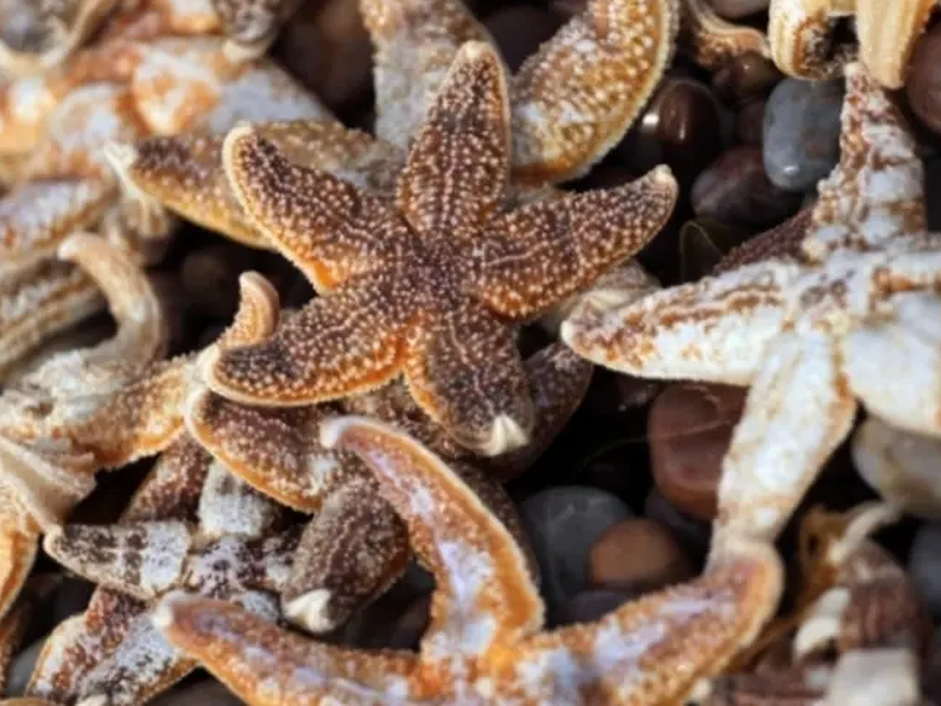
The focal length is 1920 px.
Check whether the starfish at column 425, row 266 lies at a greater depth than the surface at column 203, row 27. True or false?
false

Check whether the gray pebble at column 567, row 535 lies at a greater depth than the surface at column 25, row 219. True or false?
false

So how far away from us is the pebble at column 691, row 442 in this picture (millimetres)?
roughly 397 mm

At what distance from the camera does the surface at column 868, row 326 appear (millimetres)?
roughly 378 mm

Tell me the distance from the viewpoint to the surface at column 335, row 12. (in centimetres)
roughly 51.9 cm

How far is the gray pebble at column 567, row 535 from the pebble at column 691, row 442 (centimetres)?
roughly 3.6 cm

